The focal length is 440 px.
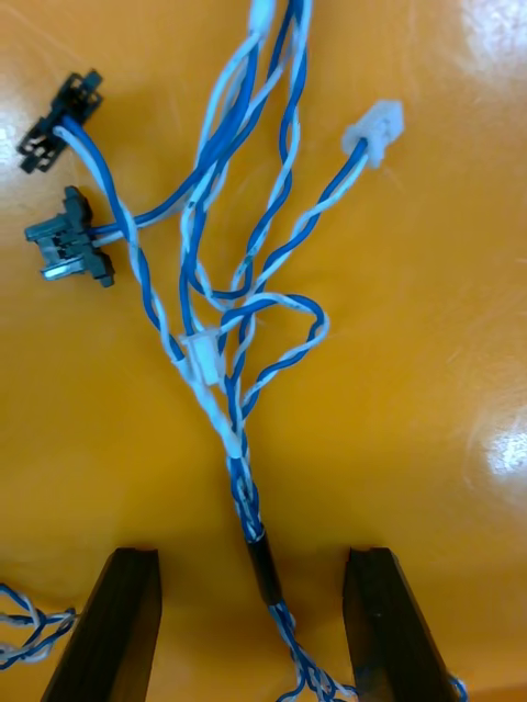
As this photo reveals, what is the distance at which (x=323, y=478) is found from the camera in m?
0.089

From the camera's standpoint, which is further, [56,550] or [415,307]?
[56,550]

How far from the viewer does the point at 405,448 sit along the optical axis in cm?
8.7

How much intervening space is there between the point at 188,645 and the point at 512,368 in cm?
10.1

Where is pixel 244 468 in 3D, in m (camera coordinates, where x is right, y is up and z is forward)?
(-0.002, -0.022, 0.082)

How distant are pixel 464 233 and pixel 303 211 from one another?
27mm

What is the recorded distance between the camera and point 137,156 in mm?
65

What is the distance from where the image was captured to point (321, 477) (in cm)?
8.9

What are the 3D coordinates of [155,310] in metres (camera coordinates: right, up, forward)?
(-0.016, 0.006, 0.069)

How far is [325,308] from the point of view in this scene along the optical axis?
7.5 centimetres

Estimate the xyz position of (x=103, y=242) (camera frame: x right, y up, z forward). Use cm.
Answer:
(-2.4, 1.7, 6.8)

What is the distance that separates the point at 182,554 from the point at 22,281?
6.6cm

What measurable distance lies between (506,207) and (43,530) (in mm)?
109

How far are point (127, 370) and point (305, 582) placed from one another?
0.066 meters

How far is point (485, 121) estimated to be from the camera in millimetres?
64

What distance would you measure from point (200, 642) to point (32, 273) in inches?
3.82

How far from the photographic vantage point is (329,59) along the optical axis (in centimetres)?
6.1

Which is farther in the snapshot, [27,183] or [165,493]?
[165,493]

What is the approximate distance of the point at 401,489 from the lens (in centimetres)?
9.1

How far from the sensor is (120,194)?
0.220ft

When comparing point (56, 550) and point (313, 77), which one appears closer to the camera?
point (313, 77)
